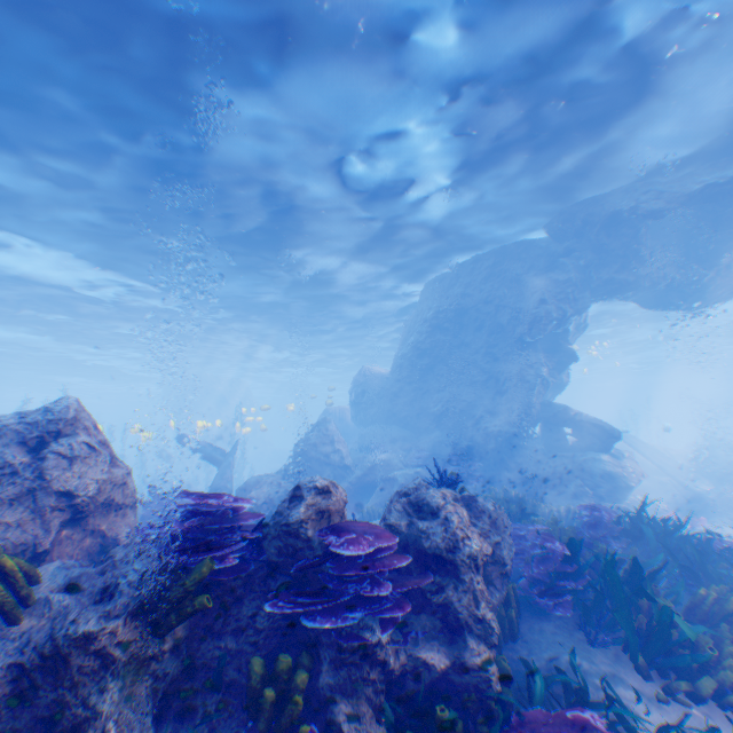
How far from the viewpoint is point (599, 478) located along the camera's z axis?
580 inches

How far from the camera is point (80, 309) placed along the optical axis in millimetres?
23938

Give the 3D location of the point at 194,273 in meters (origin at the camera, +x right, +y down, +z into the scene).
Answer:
(-9.02, -4.88, 19.17)

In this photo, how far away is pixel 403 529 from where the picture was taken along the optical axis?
470cm

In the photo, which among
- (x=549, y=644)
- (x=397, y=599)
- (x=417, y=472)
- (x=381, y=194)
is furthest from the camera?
(x=417, y=472)

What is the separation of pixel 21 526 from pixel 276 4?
10018 mm

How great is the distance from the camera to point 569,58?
869cm

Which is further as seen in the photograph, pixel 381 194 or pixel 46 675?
pixel 381 194

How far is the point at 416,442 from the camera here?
1948 centimetres

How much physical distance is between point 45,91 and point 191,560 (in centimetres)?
1204

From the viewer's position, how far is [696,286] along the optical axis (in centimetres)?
1563

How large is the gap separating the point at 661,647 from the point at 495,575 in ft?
6.99

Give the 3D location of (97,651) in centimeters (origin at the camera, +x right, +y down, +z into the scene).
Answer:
(-230, 244, 314)

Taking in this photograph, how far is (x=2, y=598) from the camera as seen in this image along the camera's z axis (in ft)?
10.2

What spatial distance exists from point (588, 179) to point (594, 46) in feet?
16.9

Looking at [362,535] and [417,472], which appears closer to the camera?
[362,535]

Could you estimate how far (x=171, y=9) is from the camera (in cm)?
749

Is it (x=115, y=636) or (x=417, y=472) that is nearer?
(x=115, y=636)

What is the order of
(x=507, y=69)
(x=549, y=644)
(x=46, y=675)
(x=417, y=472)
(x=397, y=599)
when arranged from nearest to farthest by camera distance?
(x=46, y=675) → (x=397, y=599) → (x=549, y=644) → (x=507, y=69) → (x=417, y=472)

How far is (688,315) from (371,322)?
2470cm

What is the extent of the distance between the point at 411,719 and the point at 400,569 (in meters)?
1.39

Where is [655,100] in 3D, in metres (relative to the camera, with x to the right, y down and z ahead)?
(7.76, -7.14, 9.83)

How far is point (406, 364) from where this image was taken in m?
20.7
